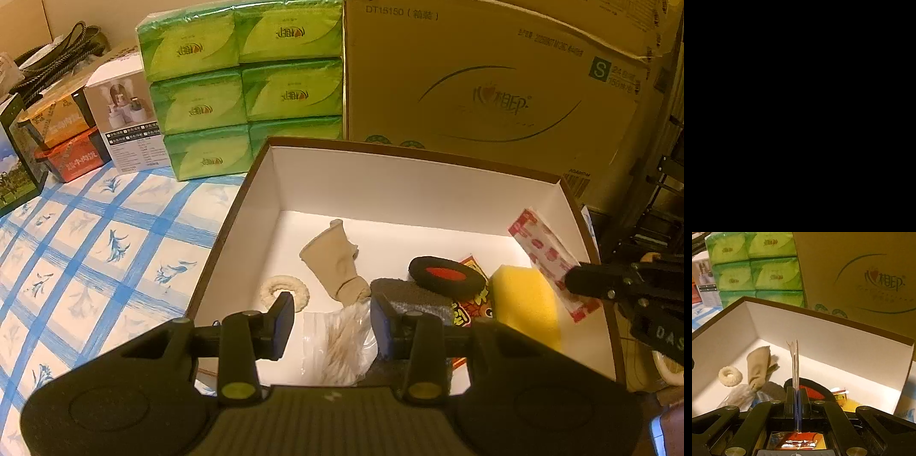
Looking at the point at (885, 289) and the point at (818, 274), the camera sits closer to the point at (885, 289).
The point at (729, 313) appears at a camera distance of 16in.
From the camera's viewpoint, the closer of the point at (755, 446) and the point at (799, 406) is the point at (755, 446).
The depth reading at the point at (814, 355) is 16in.
